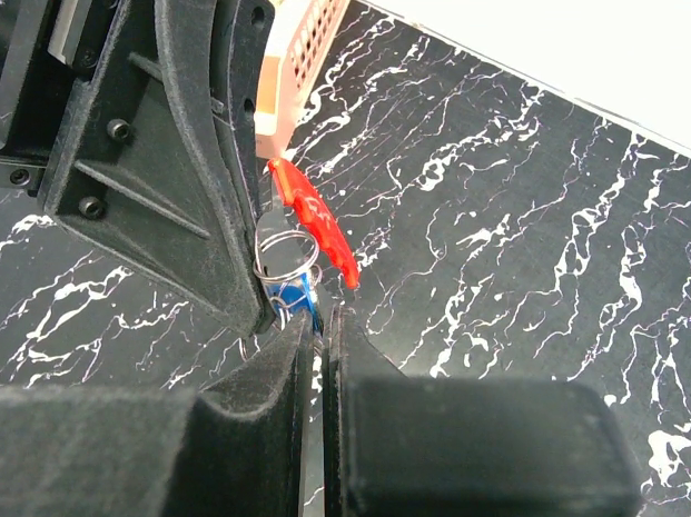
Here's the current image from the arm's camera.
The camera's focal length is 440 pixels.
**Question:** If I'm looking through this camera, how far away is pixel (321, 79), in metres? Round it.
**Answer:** Its depth is about 0.54 m.

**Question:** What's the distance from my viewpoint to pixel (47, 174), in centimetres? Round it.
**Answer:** The depth is 15 cm.

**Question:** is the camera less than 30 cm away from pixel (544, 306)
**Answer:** nope

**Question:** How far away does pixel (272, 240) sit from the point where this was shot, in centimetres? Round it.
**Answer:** Somewhere near 15 cm.

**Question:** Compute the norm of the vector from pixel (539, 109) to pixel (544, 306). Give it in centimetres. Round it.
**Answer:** Roughly 24 cm.

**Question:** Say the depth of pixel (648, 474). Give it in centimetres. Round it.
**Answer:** Somewhere near 33 cm.

